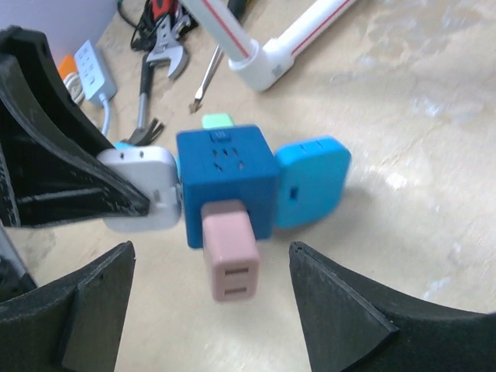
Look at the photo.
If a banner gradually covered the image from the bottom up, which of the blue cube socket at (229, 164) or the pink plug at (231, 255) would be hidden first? the pink plug
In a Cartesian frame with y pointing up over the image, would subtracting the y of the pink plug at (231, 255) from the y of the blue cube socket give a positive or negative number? positive
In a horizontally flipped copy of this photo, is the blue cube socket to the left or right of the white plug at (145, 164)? left
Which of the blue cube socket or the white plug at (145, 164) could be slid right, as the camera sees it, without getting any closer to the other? the blue cube socket
